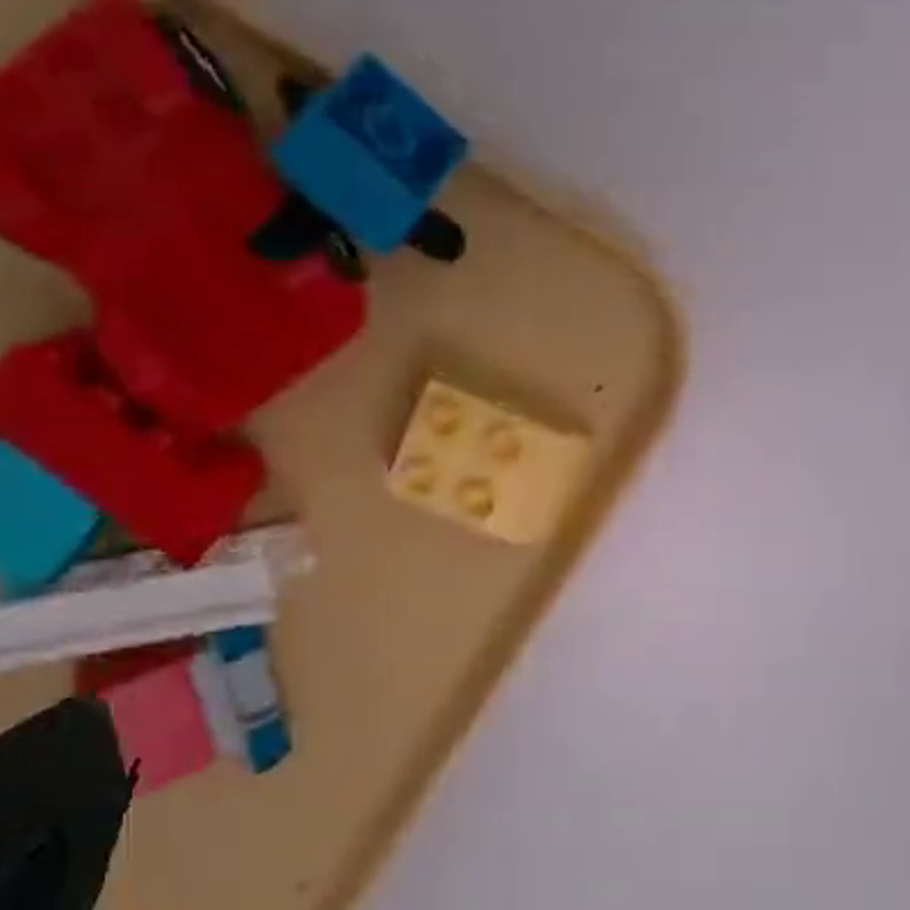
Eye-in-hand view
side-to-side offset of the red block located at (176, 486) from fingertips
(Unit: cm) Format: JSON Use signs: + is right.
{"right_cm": -9.0}
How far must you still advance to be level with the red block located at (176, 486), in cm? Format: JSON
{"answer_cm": 11.3}
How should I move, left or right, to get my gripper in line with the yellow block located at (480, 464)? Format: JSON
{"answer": "left"}
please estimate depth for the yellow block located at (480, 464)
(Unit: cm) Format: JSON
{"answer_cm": 22.5}
